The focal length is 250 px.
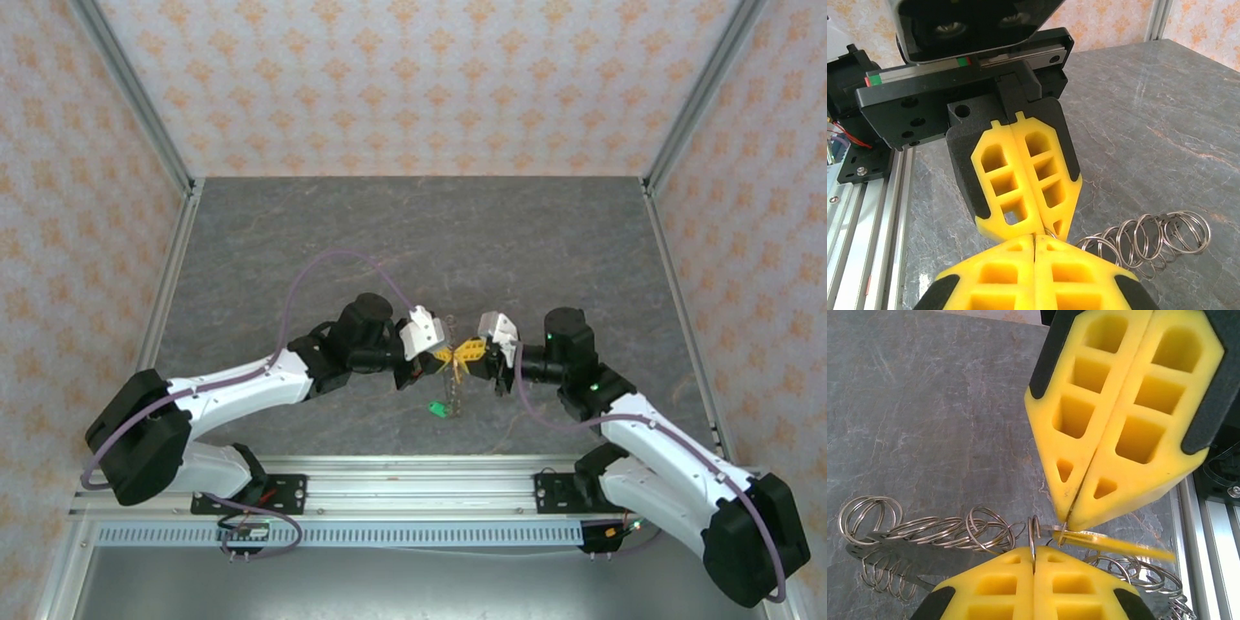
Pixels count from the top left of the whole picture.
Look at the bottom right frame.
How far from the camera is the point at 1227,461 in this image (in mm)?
305

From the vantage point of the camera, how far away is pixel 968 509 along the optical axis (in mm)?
271

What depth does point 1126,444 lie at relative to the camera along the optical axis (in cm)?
7.4

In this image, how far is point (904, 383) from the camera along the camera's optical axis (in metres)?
0.40

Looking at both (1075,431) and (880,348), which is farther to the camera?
(880,348)

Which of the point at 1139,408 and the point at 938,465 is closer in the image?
the point at 1139,408

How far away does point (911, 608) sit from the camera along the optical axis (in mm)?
215

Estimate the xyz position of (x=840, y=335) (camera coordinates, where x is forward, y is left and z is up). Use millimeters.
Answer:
(476, 359, 245)

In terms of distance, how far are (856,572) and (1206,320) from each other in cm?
29.5

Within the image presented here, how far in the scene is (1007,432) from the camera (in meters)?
0.34

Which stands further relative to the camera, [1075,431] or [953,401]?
[953,401]

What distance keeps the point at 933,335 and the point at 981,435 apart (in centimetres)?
28.9

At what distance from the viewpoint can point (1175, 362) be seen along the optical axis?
2.73 inches

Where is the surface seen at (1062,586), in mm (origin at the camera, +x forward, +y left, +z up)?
(73, -9, -35)

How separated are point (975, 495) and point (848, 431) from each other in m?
0.20

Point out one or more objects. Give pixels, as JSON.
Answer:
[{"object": "keyring", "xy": [956, 532]}, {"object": "tan-headed key", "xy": [1111, 542]}]

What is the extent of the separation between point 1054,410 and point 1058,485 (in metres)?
0.02

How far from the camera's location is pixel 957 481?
0.955ft
